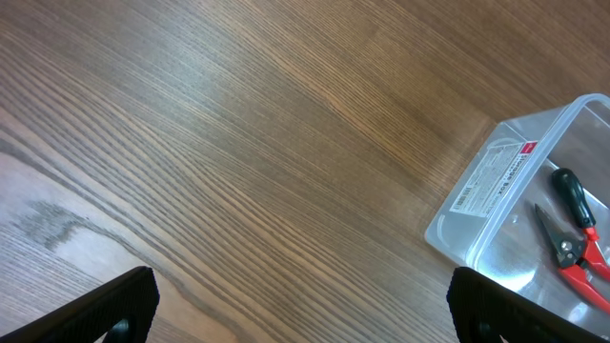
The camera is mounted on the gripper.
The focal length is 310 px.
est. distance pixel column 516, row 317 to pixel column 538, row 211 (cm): 35.9
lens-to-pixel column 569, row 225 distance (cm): 35.5
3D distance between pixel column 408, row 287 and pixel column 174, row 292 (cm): 24.5
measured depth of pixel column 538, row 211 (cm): 34.9
